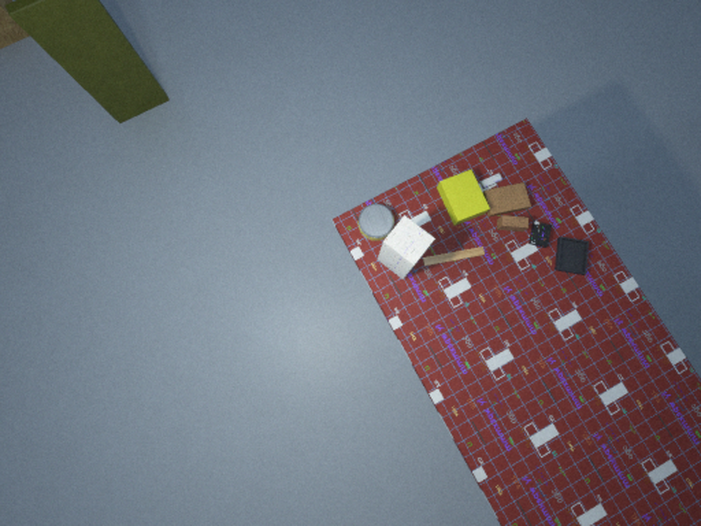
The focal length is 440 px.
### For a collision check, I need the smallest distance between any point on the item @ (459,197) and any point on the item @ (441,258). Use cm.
6 centimetres.

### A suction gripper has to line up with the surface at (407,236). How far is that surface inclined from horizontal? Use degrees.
0 deg.

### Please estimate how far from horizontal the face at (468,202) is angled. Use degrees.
0 deg.

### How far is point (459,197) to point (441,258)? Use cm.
15 centimetres.

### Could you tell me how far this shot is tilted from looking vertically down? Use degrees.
11 deg.

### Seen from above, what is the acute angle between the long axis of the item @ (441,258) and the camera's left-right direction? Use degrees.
11 deg.

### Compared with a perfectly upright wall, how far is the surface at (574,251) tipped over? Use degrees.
90 deg.

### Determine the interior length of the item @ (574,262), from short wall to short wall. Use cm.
7 centimetres.

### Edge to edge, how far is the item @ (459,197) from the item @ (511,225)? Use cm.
3 centimetres.

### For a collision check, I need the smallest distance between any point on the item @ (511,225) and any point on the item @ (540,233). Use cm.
2 centimetres.

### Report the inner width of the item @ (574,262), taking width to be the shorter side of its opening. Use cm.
6 centimetres.

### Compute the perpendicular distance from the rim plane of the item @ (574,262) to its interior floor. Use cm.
1 centimetre.

